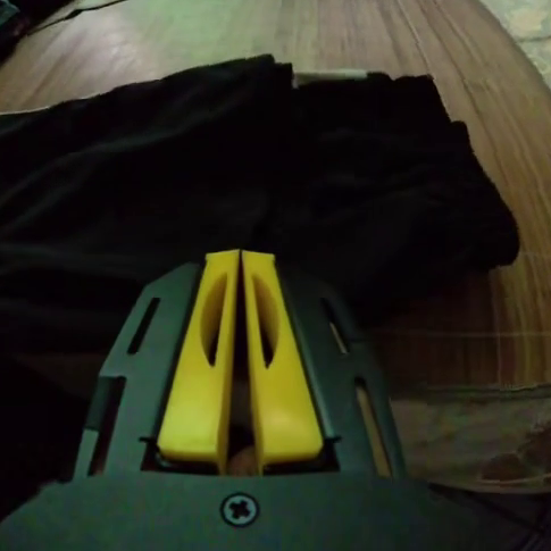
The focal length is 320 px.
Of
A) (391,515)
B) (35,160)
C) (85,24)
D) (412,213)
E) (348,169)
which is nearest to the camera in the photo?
(391,515)

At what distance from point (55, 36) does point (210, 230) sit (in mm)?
718

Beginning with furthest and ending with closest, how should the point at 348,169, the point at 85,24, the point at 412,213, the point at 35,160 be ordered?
the point at 85,24
the point at 35,160
the point at 348,169
the point at 412,213

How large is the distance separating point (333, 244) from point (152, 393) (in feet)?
0.489

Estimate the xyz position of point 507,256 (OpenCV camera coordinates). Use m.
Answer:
(0.141, -0.011, 0.163)

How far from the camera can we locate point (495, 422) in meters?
0.182

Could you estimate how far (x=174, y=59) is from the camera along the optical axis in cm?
35.3

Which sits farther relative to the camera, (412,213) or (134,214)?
(134,214)

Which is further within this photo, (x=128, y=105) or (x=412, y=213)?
(x=128, y=105)

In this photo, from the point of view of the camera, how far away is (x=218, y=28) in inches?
14.82

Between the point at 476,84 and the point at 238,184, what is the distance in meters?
0.315

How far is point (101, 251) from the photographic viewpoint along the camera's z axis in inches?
8.67

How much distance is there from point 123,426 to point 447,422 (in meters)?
0.207

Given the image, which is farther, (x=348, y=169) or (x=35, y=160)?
(x=35, y=160)

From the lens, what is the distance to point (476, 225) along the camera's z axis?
0.166 meters

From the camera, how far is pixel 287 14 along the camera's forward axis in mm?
380

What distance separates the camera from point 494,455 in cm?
20.5

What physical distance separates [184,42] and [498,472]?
2.053ft

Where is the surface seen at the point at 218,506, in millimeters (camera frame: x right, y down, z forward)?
(-9, 39, 45)

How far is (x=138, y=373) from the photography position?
70 mm

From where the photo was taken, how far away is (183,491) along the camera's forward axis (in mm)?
46

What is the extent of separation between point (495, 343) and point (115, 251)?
0.925 feet

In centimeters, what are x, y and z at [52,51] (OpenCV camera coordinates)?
(-44.5, -45.8, 44.1)
